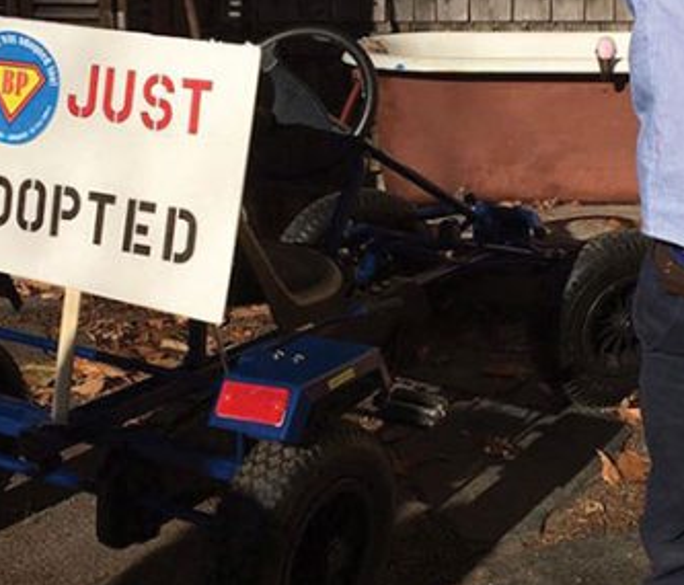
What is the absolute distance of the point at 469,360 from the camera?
5.91 m

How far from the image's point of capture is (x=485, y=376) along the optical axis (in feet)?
18.8

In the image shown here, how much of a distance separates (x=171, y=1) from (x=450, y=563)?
409 centimetres

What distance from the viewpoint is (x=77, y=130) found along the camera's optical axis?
3.64 m

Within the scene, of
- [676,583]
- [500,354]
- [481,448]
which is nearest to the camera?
[676,583]

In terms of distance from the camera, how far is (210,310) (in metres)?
3.41

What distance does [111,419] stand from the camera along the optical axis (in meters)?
3.77

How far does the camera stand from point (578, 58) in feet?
25.9

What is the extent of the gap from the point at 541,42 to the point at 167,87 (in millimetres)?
4980

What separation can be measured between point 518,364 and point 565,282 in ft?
2.14

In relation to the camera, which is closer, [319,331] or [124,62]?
[124,62]

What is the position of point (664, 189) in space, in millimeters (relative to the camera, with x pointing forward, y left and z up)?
(2942, -624, 198)

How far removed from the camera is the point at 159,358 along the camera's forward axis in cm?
586

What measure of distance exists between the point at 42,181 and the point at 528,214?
8.10 ft

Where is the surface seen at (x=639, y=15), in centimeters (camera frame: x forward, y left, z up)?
(295, -58, 54)

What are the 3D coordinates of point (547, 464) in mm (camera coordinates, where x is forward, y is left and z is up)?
(4854, -651, -547)

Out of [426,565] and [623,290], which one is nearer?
[426,565]

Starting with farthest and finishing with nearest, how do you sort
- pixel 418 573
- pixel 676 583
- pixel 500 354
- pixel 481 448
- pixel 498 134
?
pixel 498 134, pixel 500 354, pixel 481 448, pixel 418 573, pixel 676 583

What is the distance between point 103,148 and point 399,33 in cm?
481

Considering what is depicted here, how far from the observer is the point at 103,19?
6667 millimetres

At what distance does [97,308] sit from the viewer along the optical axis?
636 cm

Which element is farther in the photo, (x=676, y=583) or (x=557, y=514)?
(x=557, y=514)

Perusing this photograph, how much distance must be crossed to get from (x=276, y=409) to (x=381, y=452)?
39cm
